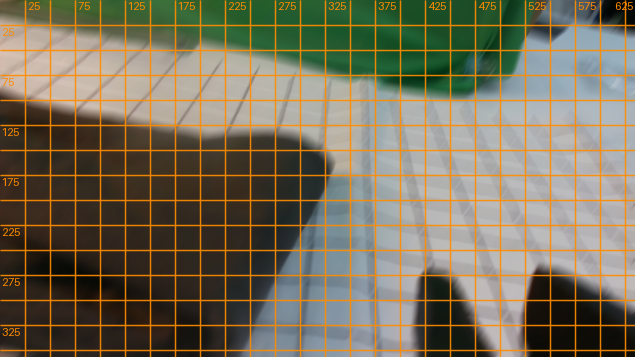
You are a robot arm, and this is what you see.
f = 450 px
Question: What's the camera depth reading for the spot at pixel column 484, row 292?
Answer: 12.7 in

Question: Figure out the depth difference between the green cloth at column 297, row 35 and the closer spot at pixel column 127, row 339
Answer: 16.0 in

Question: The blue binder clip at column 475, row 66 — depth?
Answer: 24.5 in

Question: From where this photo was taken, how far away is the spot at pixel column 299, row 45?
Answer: 24.8 in

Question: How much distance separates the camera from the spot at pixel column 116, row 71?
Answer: 20.4 in

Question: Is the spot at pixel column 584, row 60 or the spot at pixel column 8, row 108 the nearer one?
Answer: the spot at pixel column 8, row 108

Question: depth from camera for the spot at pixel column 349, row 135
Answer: 18.6 in

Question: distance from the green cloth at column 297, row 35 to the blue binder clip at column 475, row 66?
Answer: 9.8 in

